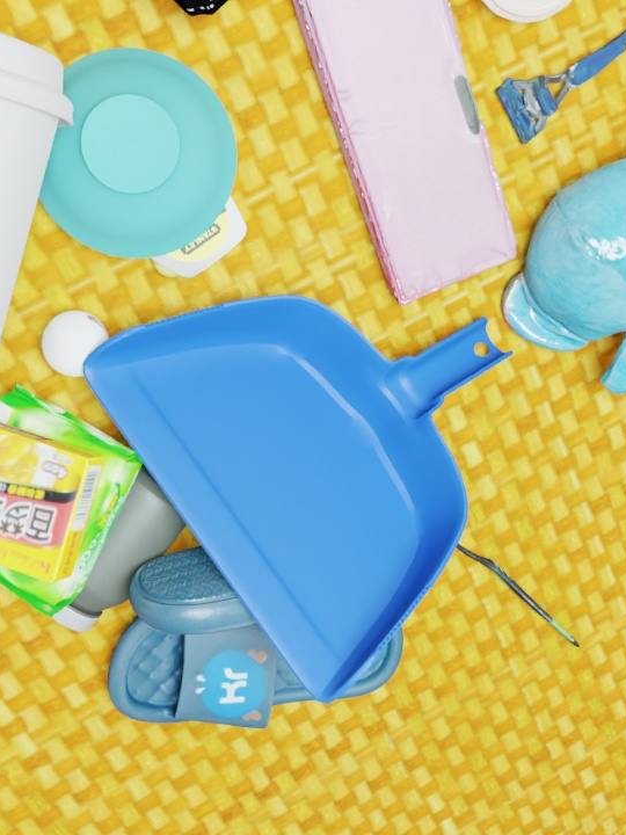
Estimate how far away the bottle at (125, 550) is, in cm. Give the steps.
Edges: (156, 483), (71, 630)
Physical size ≈ 10.9 cm
Apparent size = √((156 − 71)² + (630 − 483)²) = 170 px
Focal length ≈ 1060 px
Depth = focal length × physical size ÷ apparent size = 1060 × 10.9 ÷ 170 = 68.0 cm
